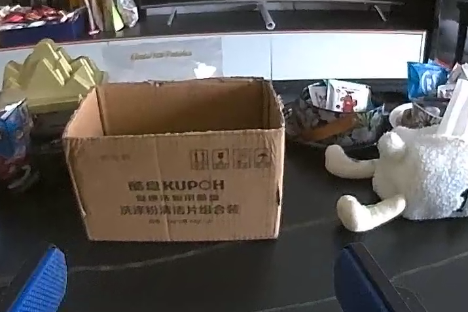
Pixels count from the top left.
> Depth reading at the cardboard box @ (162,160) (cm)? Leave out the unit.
41.3
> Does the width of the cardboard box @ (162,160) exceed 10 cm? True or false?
true
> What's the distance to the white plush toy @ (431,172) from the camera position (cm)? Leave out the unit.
43.1
